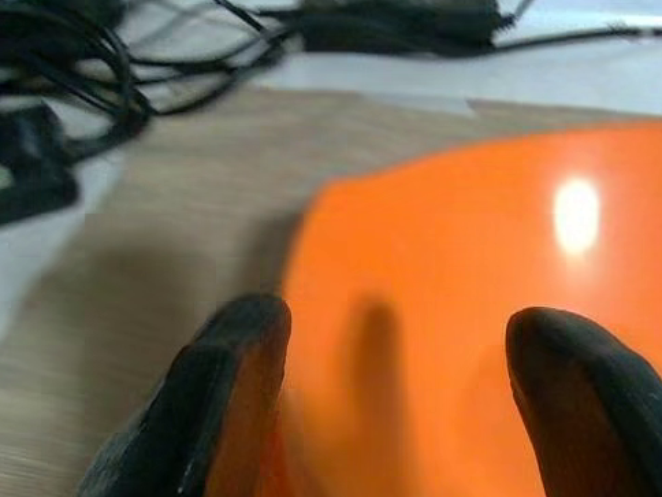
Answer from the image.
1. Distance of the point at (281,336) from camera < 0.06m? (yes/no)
no
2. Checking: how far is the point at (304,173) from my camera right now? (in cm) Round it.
30cm
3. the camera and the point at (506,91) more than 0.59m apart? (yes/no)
no
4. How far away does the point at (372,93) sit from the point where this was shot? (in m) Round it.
0.36m
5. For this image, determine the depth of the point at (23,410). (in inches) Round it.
8in
